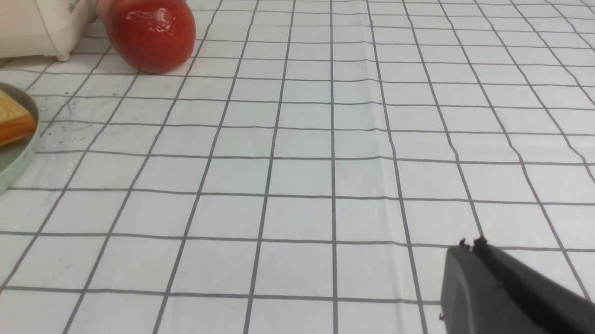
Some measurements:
- further back: pixel (520, 248) or pixel (501, 133): pixel (501, 133)
- pixel (161, 240) camera range: 25.2 centimetres
- pixel (433, 107) distance from pixel (392, 117): 3.7 centimetres
- which farther pixel (53, 305) vs pixel (392, 117): pixel (392, 117)
